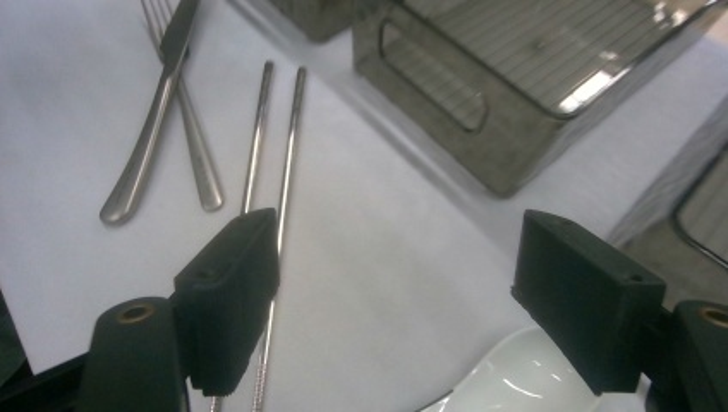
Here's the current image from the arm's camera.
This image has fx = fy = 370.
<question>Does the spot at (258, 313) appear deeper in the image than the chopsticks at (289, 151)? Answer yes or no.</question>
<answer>No.</answer>
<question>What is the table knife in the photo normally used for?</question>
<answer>It is normally used for cutting or spreading food.</answer>
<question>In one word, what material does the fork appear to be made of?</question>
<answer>Metal</answer>
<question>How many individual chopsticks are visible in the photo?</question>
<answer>There are two chopsticks visible.</answer>
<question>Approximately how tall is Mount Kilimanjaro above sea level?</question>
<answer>Mount Kilimanjaro rises approximately 5,895 metres above sea level.</answer>
